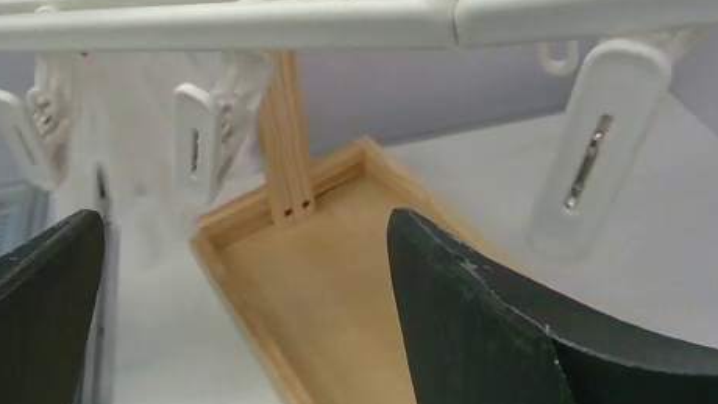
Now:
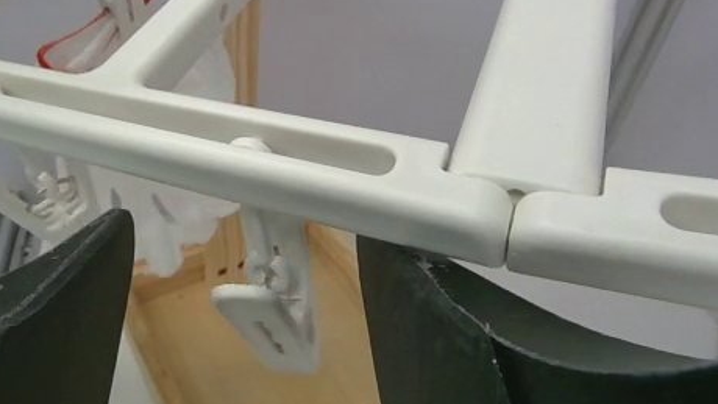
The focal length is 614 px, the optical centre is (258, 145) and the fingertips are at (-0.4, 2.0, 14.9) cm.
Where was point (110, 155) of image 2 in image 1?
[145, 35]
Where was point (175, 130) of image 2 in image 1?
[192, 3]
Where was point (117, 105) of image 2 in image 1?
out of view
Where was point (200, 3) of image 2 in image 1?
out of view
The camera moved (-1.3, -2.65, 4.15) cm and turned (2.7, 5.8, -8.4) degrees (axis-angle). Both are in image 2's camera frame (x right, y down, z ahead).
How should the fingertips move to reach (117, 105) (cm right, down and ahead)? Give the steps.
Match in image 1: out of view, so can't triangulate
Depth: about 13.6 cm
Right of the camera = (x - centre x) * depth / focal length = (117 - 258) * 13.6 / 614 = -3.1 cm
Down from the camera = (y - centre y) * depth / focal length = (105 - 145) * 13.6 / 614 = -0.9 cm
Offset = (right, down, depth) - fingertips = (-3.1, -0.9, 13.6) - (-0.4, 2.0, 14.9) = (-2.7, -2.9, -1.3) cm
Would the fingertips close on that exact spot? no
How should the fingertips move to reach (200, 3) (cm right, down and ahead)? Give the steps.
Match in image 1: out of view, so can't triangulate
Depth: about 16.2 cm
Right of the camera = (x - centre x) * depth / focal length = (200 - 258) * 16.2 / 614 = -1.5 cm
Down from the camera = (y - centre y) * depth / focal length = (3 - 145) * 16.2 / 614 = -3.7 cm
Offset = (right, down, depth) - fingertips = (-1.5, -3.7, 16.2) - (-0.4, 2.0, 14.9) = (-1.1, -5.7, 1.3) cm
Would the fingertips close on that exact spot? no
